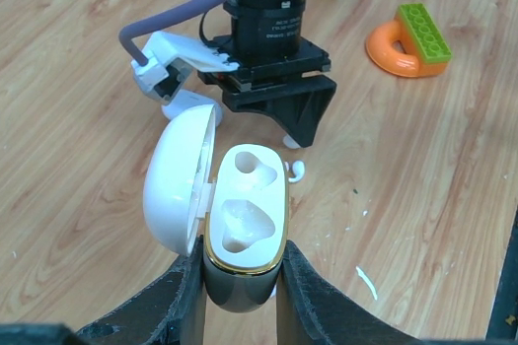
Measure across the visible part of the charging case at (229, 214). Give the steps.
Actual span ≈ 4.2 cm
Endpoints: (152, 157), (282, 254)
Apparent span = sqrt((282 - 152)^2 + (254 - 157)^2) = 162 px
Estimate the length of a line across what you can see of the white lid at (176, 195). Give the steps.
Actual span ≈ 3.9 cm
Endpoints: (173, 252), (182, 112)
Apparent span = sqrt((182 - 173)^2 + (252 - 112)^2) = 140 px
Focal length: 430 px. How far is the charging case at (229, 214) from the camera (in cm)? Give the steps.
Depth = focal length * actual span / apparent span = 430 * 4.2 / 162 = 11.1 cm
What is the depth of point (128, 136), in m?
0.460
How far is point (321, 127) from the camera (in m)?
0.476
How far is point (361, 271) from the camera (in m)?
0.397
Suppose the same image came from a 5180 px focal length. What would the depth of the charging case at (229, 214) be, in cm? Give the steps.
Depth = focal length * actual span / apparent span = 5180 * 4.2 / 162 = 134.3 cm
